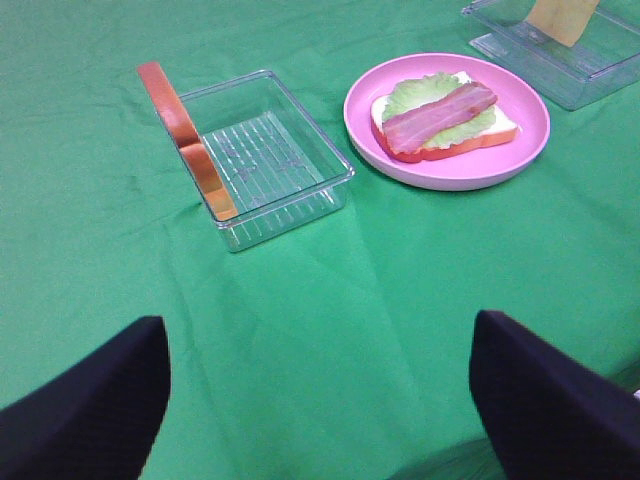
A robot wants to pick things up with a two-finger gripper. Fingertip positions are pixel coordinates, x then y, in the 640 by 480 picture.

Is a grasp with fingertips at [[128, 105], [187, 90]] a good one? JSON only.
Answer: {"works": true}

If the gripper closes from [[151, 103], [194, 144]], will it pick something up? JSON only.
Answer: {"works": false, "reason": "finger_hits_object"}

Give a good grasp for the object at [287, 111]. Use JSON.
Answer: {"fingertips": [[291, 157], [329, 130]]}

